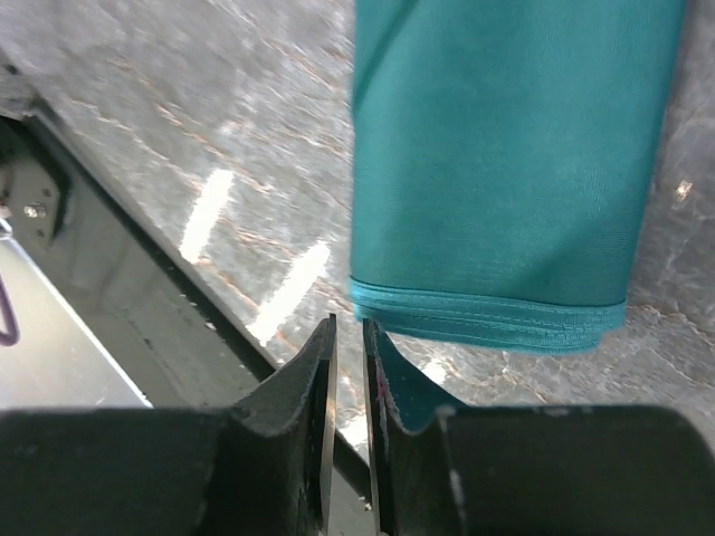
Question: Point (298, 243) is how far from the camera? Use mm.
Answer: I'd say 198 mm.

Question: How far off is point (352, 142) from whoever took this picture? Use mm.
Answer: The depth is 166 mm.

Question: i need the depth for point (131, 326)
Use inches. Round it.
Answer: That's 12 in.

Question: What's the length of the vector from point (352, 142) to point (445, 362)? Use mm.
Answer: My estimate is 96 mm.

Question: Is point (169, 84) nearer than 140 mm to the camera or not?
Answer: nope

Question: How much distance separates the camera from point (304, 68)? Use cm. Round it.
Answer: Somewhere near 17 cm.

